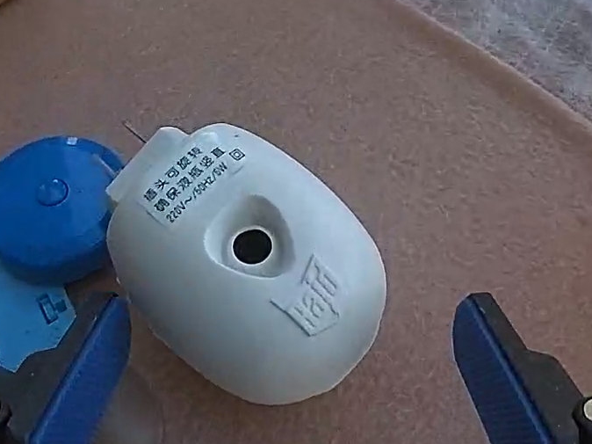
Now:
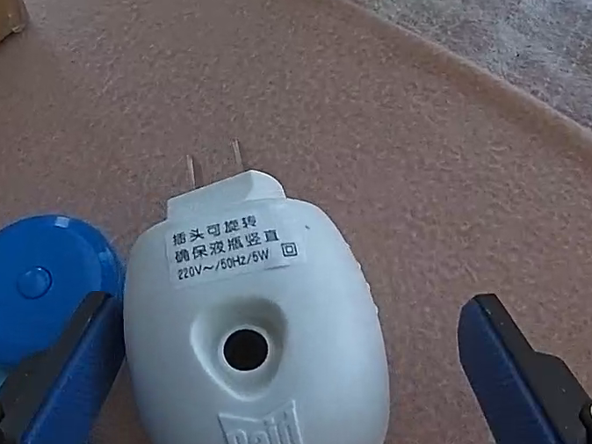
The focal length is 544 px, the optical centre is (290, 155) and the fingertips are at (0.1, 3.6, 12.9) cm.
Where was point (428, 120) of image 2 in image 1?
[414, 79]
